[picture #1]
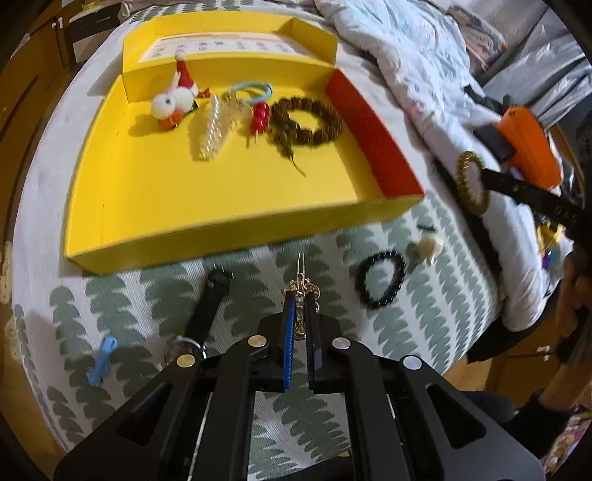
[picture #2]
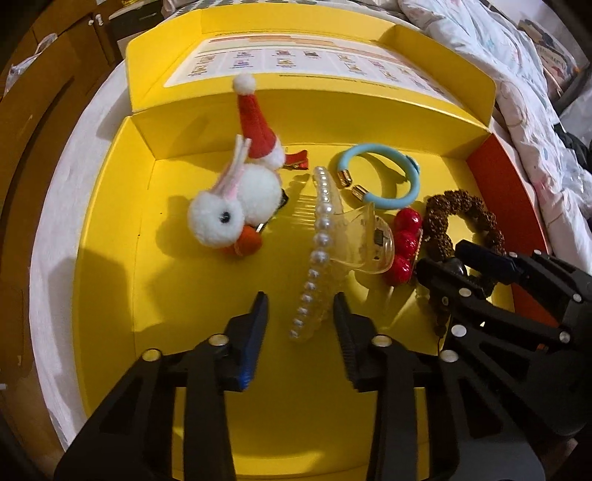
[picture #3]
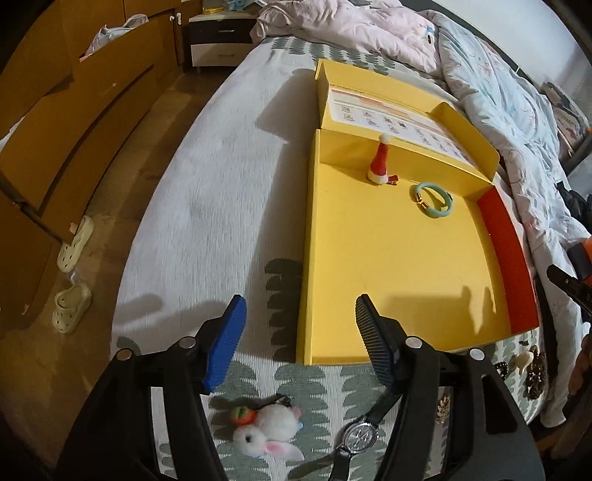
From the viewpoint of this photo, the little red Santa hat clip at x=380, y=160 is 26 centimeters away.
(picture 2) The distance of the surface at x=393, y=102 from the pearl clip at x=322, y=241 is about 12 centimeters.
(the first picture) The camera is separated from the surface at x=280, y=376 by 7 centimeters.
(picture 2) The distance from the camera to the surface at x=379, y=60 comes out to 19 centimeters.
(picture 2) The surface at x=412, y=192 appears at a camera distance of 14 centimeters.
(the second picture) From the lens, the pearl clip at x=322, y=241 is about 11 centimeters away.
